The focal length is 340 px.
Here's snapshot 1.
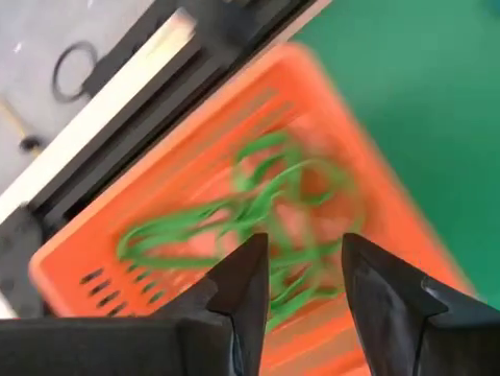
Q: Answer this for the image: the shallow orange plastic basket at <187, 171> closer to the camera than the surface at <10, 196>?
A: yes
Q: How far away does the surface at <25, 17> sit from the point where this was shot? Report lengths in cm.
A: 125.0 cm
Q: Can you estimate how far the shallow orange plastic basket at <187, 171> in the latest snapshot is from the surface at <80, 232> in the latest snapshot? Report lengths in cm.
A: 5.5 cm
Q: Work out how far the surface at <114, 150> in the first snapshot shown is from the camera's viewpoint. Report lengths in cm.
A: 18.7 cm
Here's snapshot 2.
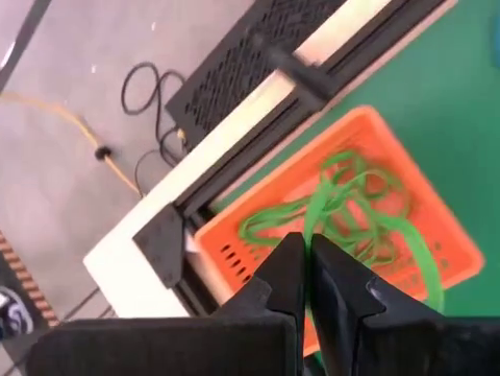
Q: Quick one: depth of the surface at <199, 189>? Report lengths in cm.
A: 29.2 cm
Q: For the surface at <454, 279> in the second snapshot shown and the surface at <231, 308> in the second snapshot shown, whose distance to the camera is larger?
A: the surface at <454, 279> in the second snapshot shown
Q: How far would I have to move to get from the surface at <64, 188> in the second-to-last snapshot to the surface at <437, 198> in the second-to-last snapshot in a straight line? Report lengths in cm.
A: 20.2 cm
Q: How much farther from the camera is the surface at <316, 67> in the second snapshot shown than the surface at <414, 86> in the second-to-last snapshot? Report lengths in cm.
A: 7.5 cm
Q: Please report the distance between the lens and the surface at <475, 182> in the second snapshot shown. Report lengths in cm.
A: 21.5 cm
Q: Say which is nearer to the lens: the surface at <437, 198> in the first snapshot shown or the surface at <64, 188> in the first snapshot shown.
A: the surface at <437, 198> in the first snapshot shown
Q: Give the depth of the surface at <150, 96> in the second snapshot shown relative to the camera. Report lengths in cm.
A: 134.3 cm
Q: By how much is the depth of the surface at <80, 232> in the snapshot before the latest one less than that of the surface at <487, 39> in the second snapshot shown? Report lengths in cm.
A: 4.5 cm
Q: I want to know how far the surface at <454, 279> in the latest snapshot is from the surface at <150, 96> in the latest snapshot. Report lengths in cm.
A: 133.0 cm
